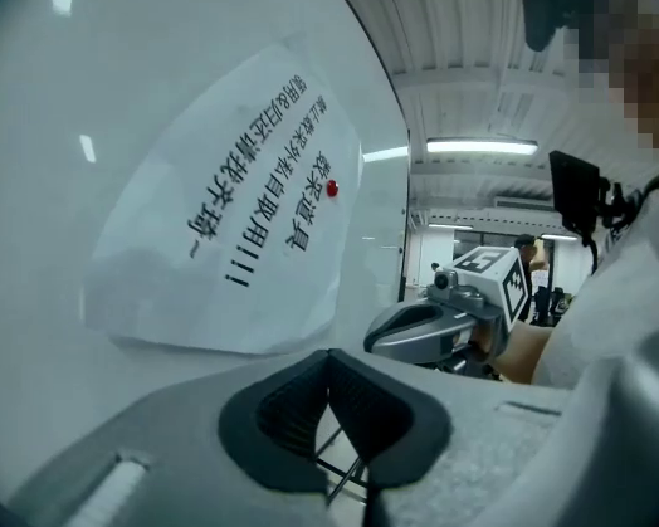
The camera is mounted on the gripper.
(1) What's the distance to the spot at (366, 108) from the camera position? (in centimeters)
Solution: 28.6
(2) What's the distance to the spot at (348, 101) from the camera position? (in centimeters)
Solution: 23.3
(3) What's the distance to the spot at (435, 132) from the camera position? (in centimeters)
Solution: 196.2
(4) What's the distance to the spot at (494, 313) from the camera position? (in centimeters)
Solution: 14.9
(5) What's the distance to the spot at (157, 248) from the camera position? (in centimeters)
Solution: 8.2
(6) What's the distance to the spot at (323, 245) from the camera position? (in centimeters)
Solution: 21.3
